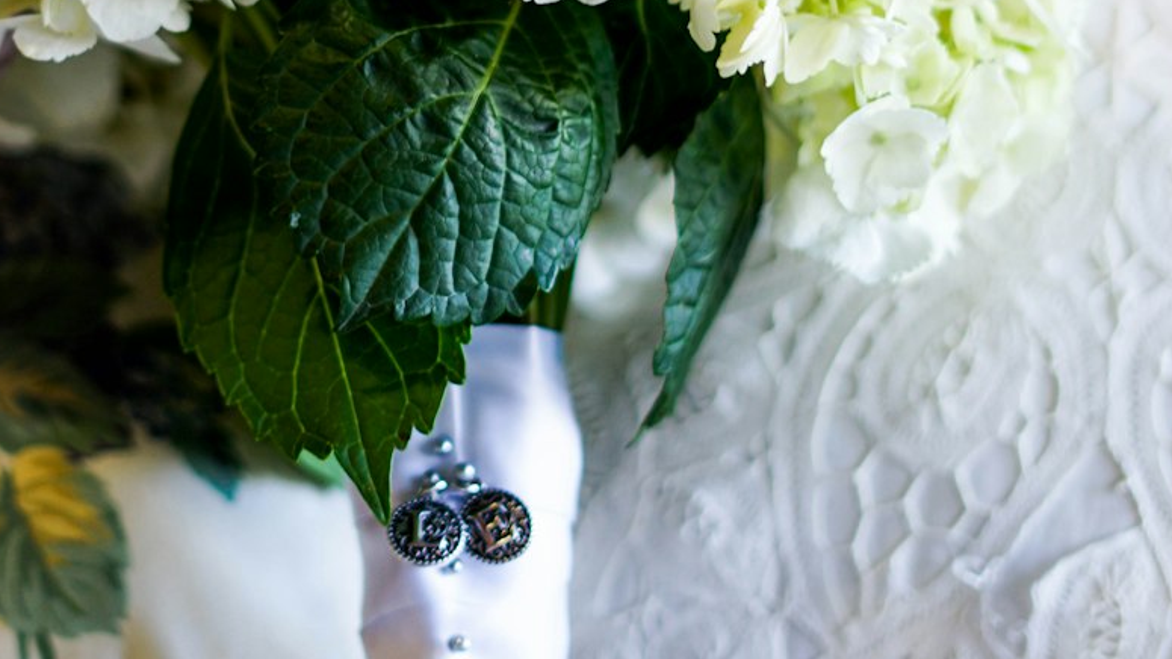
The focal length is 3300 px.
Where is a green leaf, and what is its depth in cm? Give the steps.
Position in the image: (288, 303)
Edges: (185, 126), (386, 513)
Size in pixels = √((386 - 185)² + (513 - 126)²) = 436 px
Physical size ≈ 9.3 cm
Distance = focal length · physical size / size in pixels = 3300 · 9.3 / 436 = 70.4 cm
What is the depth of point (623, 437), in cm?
82.3
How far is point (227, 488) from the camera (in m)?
0.838
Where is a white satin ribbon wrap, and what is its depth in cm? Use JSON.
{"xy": [474, 588], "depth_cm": 71.6}
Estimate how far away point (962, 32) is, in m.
0.716
